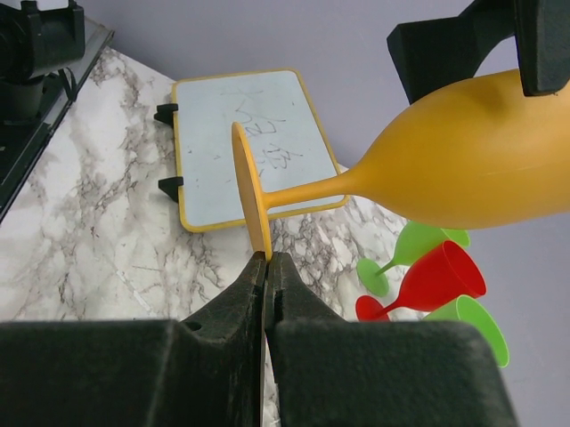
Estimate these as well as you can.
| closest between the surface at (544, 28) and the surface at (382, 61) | The surface at (544, 28). |
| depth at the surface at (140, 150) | 47.7 cm. |
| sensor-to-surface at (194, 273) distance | 41.1 cm. |
